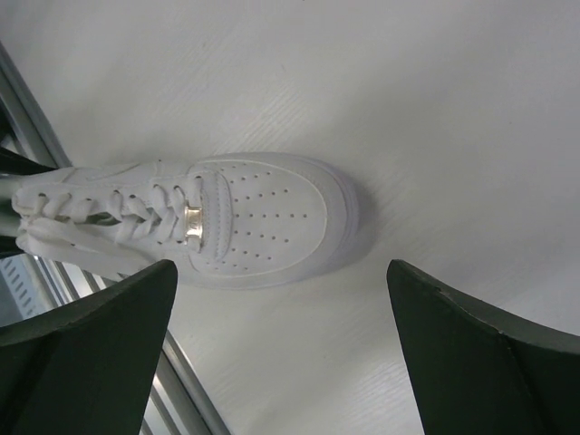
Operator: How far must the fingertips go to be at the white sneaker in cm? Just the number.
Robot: 7.7
